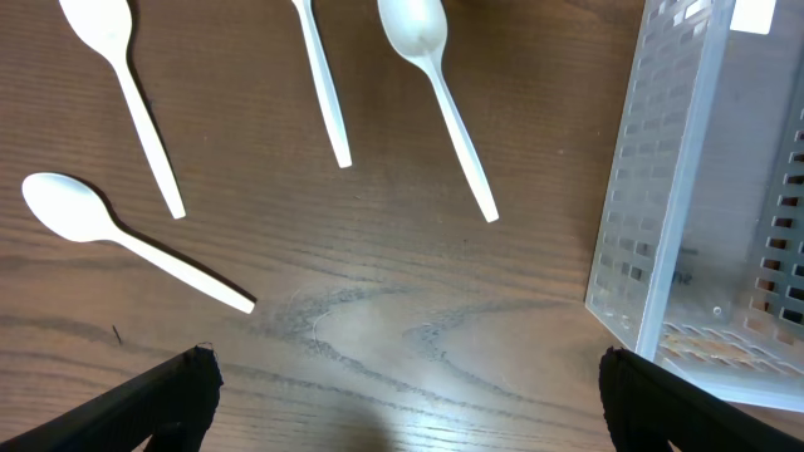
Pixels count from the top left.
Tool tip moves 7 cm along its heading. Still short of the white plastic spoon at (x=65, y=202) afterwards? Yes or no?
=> Yes.
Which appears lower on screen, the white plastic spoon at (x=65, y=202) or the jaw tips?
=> The jaw tips.
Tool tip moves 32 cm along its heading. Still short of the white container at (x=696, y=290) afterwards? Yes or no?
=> No.
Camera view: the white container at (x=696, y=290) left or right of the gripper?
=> Right.
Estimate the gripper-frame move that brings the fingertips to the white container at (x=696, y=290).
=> 197 mm to the right / 86 mm down / 156 mm forward.
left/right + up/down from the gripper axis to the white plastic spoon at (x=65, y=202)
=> 221 mm to the left / 29 mm down.
